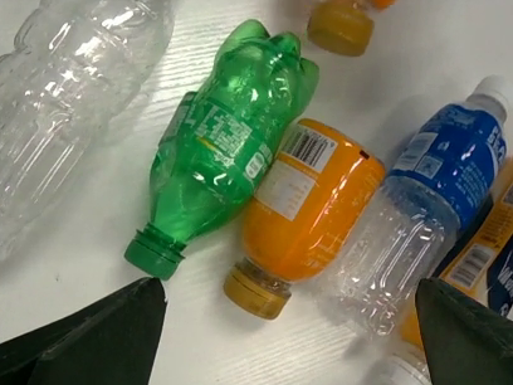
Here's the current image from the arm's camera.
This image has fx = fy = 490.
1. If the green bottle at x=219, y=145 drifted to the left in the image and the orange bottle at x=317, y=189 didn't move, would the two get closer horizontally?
no
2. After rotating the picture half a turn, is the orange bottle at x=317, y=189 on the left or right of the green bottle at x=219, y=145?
left
